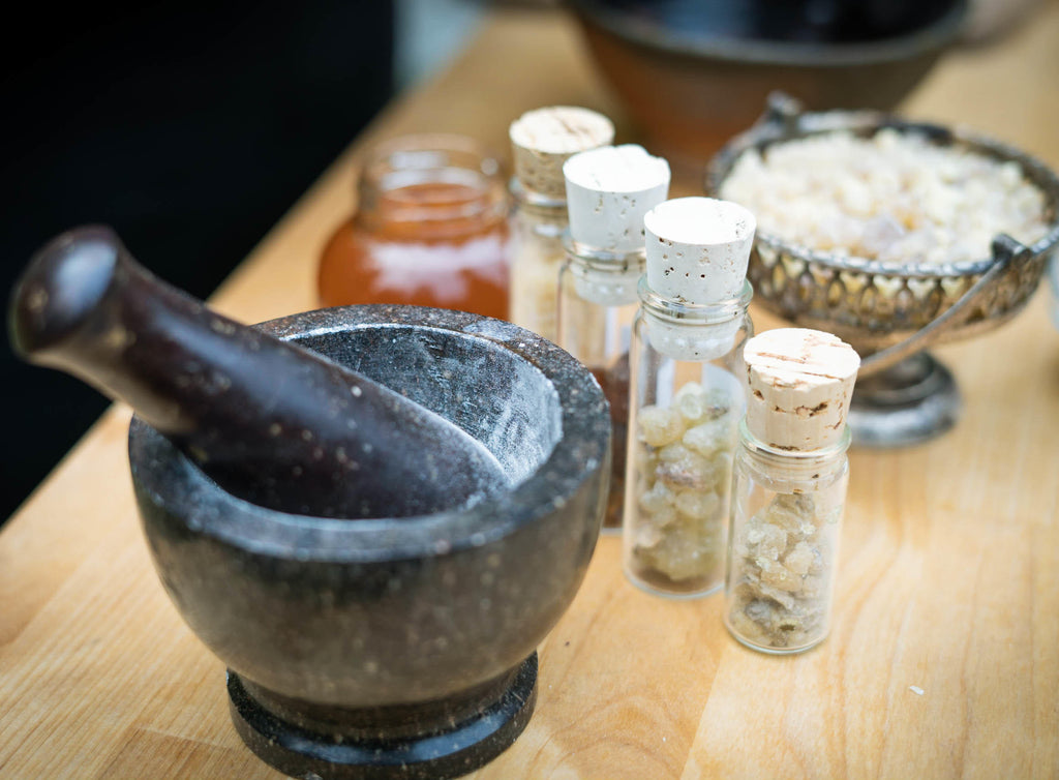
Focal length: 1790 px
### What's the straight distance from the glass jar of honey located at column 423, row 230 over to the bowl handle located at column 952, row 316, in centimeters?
16.6 cm.

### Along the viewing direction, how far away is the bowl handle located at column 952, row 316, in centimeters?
49.9 cm.

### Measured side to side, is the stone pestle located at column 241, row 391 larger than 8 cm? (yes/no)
No.

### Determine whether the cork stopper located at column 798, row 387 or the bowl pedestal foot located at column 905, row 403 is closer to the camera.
The cork stopper.

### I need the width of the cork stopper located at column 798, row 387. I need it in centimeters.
2.5 cm.

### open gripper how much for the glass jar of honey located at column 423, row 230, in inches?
2.6 in.

